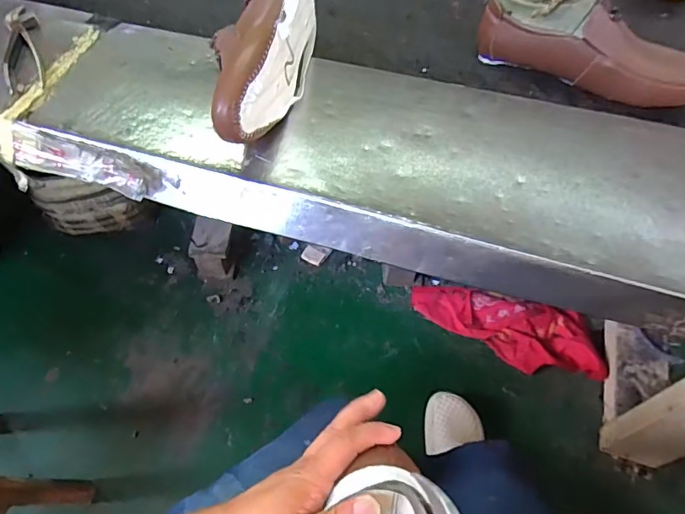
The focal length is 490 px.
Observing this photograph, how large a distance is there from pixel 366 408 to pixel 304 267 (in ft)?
2.966

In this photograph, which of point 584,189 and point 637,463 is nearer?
point 584,189

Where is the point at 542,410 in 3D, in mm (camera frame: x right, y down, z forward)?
(422, 329, 1105)

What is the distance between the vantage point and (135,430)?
3.333 feet

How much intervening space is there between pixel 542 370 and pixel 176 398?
2.641 feet

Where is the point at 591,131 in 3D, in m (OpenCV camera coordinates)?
(0.260, -0.133, 0.540)

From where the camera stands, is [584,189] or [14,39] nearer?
[584,189]

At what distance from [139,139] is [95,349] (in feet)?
2.447

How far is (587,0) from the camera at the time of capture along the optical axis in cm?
58.9

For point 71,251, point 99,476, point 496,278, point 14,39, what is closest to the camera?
point 496,278

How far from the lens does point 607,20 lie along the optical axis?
1.933 ft

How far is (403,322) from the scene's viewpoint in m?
1.198

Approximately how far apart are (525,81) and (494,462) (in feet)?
1.545

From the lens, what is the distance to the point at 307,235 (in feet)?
1.646

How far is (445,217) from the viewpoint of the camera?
48.0 cm

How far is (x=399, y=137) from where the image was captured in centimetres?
53.7

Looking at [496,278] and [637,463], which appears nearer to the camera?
[496,278]

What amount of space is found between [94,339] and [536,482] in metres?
1.027

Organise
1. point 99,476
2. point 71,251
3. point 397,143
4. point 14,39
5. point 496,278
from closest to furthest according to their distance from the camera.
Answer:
point 496,278
point 397,143
point 14,39
point 99,476
point 71,251

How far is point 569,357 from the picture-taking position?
1117mm

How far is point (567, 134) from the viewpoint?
1.761 ft

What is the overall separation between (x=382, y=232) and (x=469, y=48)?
37.4 cm

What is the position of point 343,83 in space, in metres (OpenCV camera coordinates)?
(-0.001, -0.208, 0.581)
